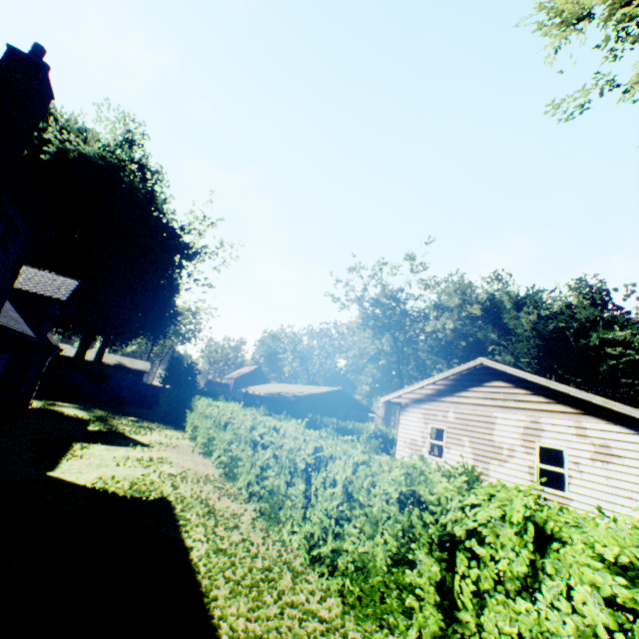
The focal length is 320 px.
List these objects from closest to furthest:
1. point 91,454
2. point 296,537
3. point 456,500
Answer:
1. point 456,500
2. point 296,537
3. point 91,454

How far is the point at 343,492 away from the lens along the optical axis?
6.06m

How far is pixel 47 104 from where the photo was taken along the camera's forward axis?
7457 mm

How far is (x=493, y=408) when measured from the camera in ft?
45.1

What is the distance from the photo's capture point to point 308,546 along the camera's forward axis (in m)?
5.97

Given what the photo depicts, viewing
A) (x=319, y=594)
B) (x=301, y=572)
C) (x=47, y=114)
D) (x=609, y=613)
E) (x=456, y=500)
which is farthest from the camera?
(x=47, y=114)

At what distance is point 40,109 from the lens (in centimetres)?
724

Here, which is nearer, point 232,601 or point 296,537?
point 232,601

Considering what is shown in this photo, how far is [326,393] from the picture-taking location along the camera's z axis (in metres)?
38.2

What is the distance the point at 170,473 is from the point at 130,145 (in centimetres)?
3960

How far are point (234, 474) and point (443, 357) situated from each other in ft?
222

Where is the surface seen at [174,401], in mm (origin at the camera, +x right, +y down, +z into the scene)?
(-10863, 6159, 23891)

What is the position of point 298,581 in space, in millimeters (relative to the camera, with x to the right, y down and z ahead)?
(-366, 4467, 5445)

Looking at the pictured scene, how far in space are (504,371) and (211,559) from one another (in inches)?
513

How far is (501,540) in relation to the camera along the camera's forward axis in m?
3.61

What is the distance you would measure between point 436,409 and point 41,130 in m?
47.5

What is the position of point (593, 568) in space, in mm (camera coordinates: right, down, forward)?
(2679, 2435, 3123)

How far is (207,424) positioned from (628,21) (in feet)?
57.3

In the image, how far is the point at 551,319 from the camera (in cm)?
5962

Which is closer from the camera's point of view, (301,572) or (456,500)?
(456,500)

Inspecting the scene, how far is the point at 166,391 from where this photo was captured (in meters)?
22.5

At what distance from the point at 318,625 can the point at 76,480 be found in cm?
715

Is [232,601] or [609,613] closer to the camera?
[609,613]
